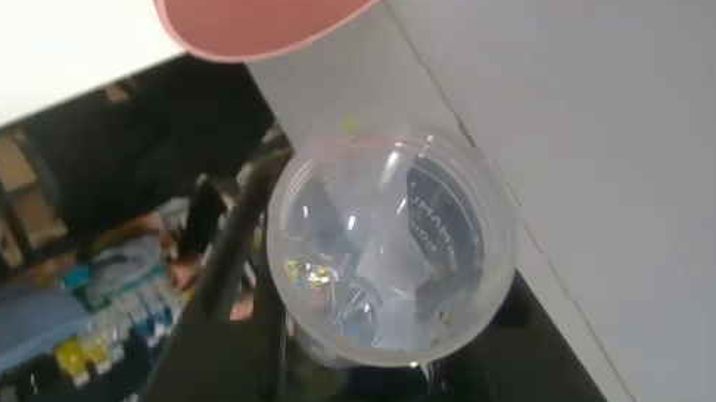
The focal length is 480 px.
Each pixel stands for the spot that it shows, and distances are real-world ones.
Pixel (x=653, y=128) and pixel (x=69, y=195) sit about 0.987 m from each other.
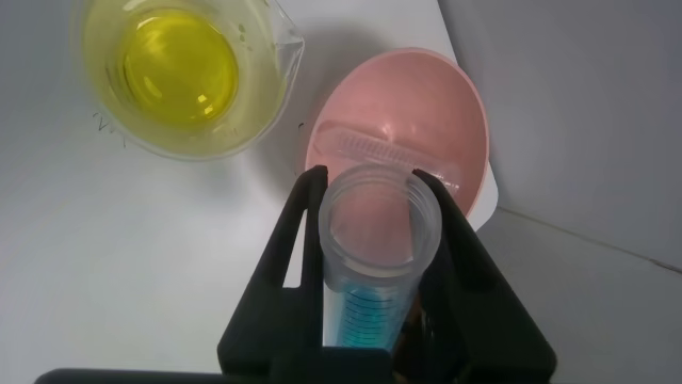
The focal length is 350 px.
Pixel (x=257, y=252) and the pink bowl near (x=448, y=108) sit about 0.186 m from each other.
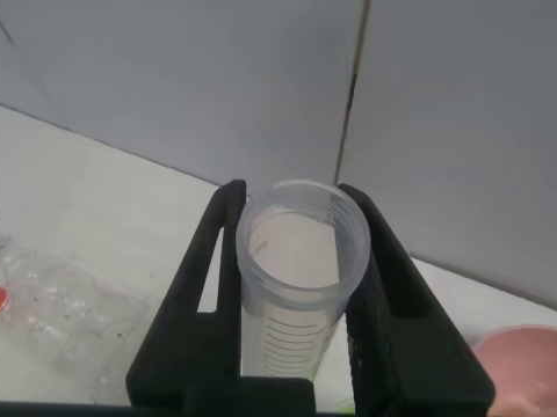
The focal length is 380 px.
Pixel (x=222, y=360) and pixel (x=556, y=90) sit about 0.251 m from each other.
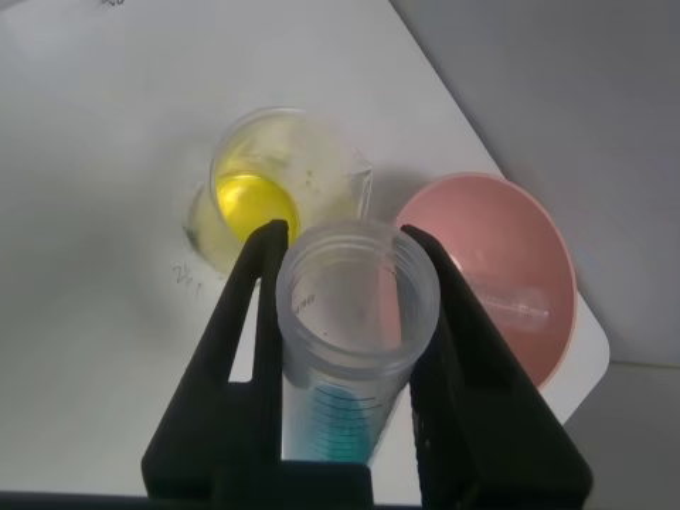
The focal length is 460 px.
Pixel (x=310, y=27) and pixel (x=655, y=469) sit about 0.512 m from each other.
